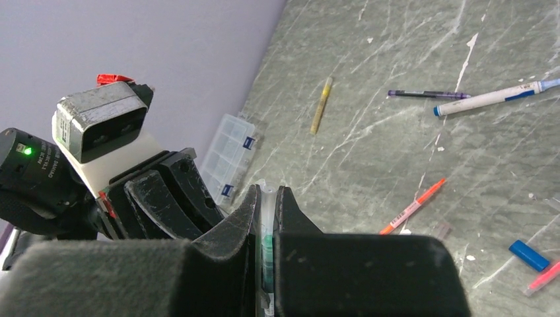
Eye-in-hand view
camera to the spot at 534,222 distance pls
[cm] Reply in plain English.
The depth is 30.4cm.
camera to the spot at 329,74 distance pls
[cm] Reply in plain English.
The depth is 58.2cm.
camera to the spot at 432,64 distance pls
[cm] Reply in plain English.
The depth is 43.7cm.
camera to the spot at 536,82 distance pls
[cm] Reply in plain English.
The depth is 33.0cm.
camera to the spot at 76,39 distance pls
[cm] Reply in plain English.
The depth is 52.9cm.
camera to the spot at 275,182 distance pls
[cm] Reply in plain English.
The depth is 59.7cm.
